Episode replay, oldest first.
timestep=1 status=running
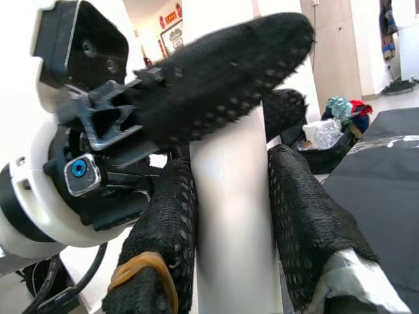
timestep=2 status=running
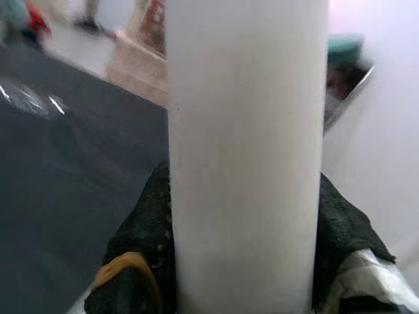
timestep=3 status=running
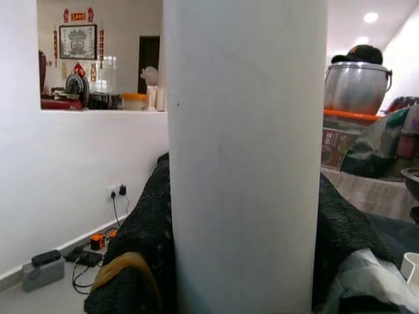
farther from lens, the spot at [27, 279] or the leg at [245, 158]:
spot at [27, 279]
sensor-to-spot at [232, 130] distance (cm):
5.3
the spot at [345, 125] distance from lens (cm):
106.9
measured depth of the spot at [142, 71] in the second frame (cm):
94.3
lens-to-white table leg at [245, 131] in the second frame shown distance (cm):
5.2
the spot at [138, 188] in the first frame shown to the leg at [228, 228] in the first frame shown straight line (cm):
5.0
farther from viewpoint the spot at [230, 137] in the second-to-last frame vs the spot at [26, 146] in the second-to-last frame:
spot at [26, 146] in the second-to-last frame
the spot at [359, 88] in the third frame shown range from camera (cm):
106.9
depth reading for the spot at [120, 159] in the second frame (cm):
38.8
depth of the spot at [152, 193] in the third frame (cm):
6.9
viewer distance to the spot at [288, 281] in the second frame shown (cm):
5.6
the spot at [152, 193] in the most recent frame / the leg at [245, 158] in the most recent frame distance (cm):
2.9
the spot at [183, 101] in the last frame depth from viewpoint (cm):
5.7
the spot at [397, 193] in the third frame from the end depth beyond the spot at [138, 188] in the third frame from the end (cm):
24.0
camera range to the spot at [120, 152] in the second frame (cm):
39.9
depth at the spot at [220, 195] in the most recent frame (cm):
5.4
